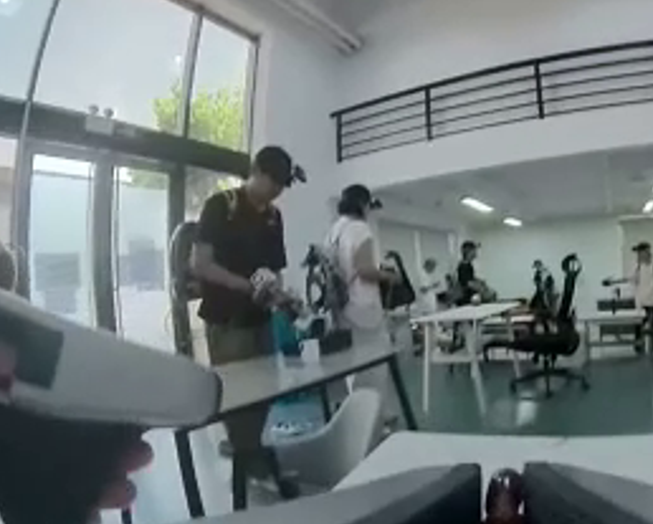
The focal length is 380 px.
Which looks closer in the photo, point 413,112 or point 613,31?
point 613,31

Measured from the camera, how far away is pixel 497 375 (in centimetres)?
346.8

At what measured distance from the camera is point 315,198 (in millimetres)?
5619

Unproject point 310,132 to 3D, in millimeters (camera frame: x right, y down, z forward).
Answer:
(-295, -1819, 5605)

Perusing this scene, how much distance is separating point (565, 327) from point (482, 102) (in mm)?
3183

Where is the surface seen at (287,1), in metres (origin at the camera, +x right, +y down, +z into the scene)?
(-0.754, -3.382, 4.850)

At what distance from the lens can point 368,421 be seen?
728mm

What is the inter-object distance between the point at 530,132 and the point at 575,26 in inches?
60.99

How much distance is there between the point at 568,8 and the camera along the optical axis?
3.582 m

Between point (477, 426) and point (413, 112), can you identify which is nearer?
point (477, 426)

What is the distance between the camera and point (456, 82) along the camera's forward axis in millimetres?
4592

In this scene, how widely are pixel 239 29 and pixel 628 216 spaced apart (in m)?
7.769

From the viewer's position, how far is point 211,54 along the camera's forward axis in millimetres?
4847

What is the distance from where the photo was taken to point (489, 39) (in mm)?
4298

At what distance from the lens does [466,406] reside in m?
2.761

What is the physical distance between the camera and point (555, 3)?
3.688 m

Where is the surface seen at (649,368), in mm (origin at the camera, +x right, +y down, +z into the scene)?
(2910, 1027, 2587)

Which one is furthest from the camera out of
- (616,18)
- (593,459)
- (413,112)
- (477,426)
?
(413,112)

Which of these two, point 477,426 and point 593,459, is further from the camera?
point 477,426

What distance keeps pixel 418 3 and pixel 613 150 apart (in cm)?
362.8

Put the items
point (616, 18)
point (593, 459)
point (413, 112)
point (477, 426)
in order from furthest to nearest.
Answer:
point (413, 112) → point (616, 18) → point (477, 426) → point (593, 459)

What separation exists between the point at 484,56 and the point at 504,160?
5.031ft

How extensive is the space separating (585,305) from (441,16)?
6.282 metres
